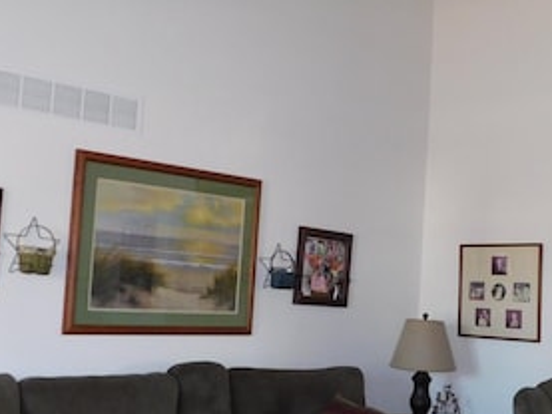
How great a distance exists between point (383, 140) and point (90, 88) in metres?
1.98

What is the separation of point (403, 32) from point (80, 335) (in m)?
2.79

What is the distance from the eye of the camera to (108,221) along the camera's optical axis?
3.86 metres

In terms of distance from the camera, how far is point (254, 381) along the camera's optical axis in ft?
13.1

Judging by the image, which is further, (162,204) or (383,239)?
(383,239)

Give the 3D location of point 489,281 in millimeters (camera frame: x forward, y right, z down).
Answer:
(4924, 1284, 451)

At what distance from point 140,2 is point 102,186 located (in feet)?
2.96

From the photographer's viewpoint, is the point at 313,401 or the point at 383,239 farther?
the point at 383,239

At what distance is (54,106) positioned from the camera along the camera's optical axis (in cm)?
371

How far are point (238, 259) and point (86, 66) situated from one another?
4.03 feet

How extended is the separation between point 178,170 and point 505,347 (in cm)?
221

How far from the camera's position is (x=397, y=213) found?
5.20m

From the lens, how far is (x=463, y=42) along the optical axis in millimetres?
5266

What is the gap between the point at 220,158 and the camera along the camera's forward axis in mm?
4299

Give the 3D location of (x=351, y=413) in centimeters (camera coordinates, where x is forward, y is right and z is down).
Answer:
(403, 37, 102)

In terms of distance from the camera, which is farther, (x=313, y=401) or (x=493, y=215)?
(x=493, y=215)

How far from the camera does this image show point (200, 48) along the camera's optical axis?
14.0ft

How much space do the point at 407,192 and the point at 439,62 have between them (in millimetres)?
875

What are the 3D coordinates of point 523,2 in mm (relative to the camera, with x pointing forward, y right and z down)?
(4982, 1480, -1216)

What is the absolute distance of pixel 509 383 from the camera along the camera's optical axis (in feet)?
15.6

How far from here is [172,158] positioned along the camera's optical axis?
410 cm
